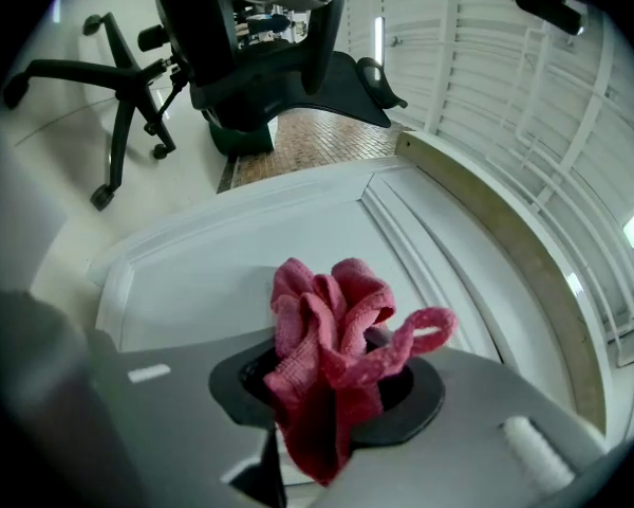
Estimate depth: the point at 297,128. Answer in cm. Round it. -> 184
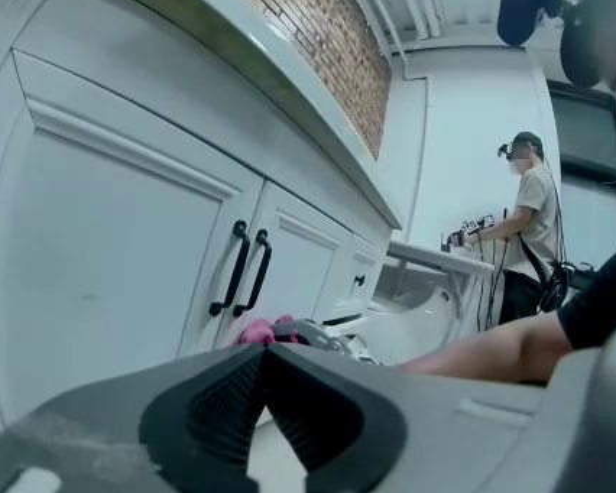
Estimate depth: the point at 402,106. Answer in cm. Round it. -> 172
